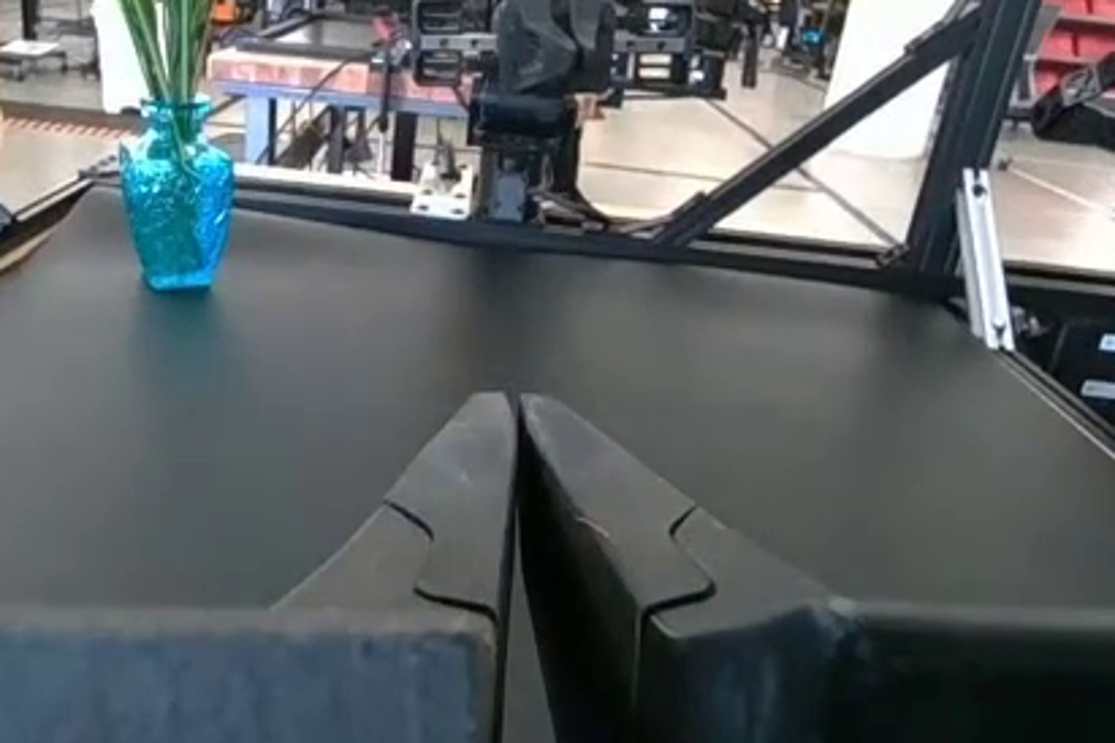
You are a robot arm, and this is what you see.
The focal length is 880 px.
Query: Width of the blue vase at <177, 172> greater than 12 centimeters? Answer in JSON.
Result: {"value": false}
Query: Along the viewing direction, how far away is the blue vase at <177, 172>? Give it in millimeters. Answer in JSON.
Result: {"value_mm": 576}
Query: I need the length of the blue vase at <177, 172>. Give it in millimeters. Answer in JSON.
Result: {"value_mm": 124}
